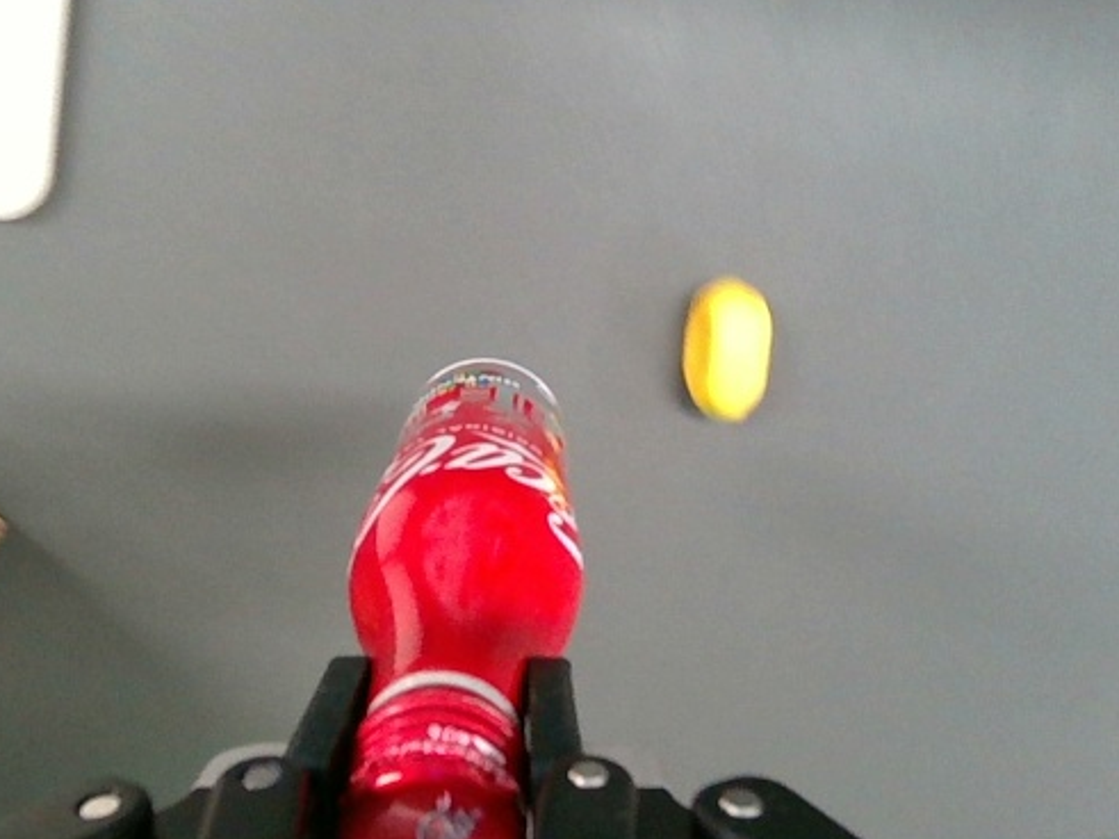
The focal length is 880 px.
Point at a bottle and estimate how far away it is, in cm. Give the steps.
Position in the image: (468, 555)
Opposite edges: (357, 633), (565, 642)
Size in pixels = √((565 − 357)² + (642 − 633)²) = 208 px
Actual size ≈ 3.7 cm
Distance = focal length × actual size / size in pixels = 880 × 3.7 / 208 = 15.7 cm
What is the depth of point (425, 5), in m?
0.515
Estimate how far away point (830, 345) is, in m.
0.568
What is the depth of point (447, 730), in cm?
12.0
